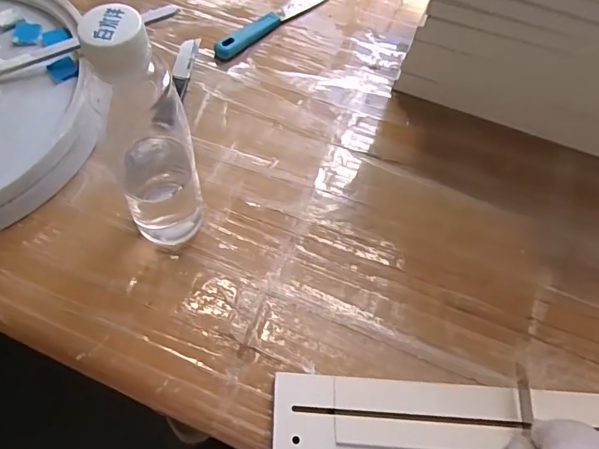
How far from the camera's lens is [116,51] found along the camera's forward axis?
20.7 cm

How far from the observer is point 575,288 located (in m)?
0.381

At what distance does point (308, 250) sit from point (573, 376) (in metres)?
0.201

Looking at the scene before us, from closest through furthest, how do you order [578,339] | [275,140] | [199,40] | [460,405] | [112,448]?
[460,405]
[578,339]
[275,140]
[199,40]
[112,448]

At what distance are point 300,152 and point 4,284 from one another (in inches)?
10.44

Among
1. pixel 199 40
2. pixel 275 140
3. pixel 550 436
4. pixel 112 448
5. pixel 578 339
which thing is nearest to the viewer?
pixel 550 436

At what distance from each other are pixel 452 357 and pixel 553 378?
68 mm

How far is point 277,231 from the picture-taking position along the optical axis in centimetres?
38.1

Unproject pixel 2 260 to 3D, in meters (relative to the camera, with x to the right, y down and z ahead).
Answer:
(-0.235, 0.029, 0.341)

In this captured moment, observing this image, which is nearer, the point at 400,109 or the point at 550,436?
the point at 550,436

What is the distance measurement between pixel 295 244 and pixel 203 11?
0.282m

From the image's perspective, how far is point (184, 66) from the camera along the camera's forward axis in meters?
0.449

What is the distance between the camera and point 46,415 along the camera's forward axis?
3.744ft

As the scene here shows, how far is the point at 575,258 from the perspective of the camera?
1.288ft

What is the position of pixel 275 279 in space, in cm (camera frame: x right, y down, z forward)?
(-2.0, 4.2, 36.3)

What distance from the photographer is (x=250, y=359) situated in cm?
33.4

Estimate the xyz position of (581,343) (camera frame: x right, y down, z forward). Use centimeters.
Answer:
(19.6, 8.5, 36.5)

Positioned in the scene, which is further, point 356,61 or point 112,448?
point 112,448

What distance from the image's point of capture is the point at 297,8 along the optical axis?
0.503 m

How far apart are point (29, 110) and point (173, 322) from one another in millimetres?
233

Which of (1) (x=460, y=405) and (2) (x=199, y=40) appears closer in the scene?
(1) (x=460, y=405)

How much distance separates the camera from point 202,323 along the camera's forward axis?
34.2cm

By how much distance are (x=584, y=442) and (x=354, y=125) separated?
286 millimetres
